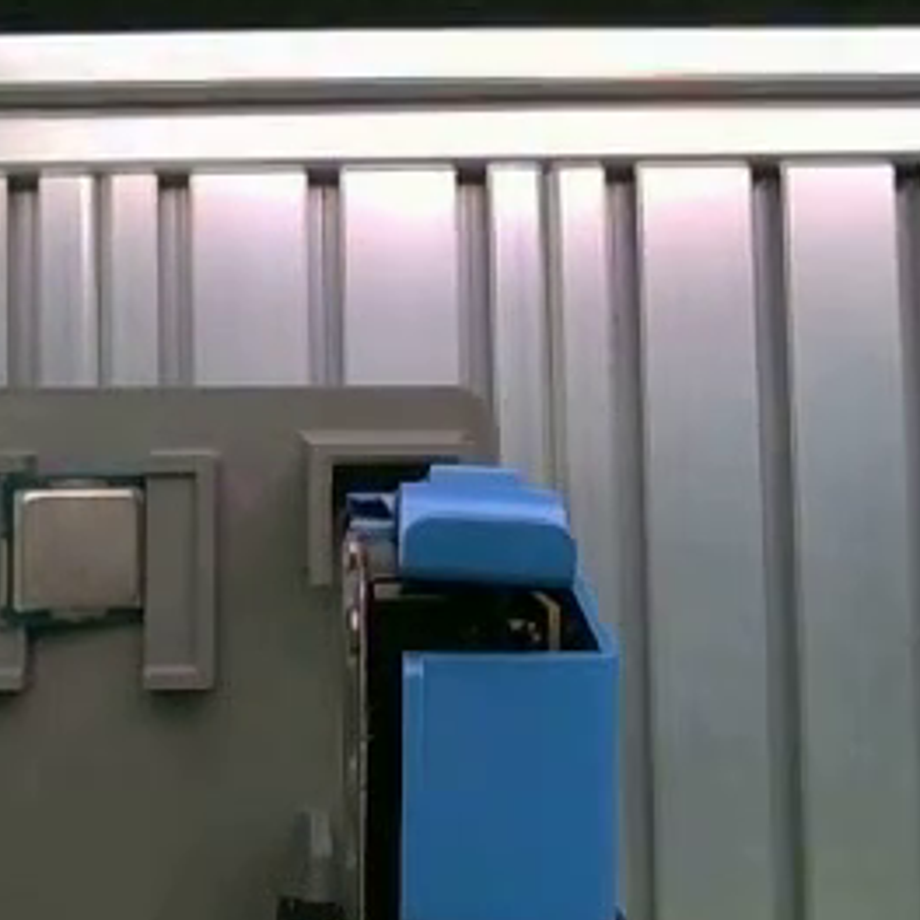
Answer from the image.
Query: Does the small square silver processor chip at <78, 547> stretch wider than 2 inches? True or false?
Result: false
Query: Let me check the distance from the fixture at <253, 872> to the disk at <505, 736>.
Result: around 9.7 inches
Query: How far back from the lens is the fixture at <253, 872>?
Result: around 13.7 inches
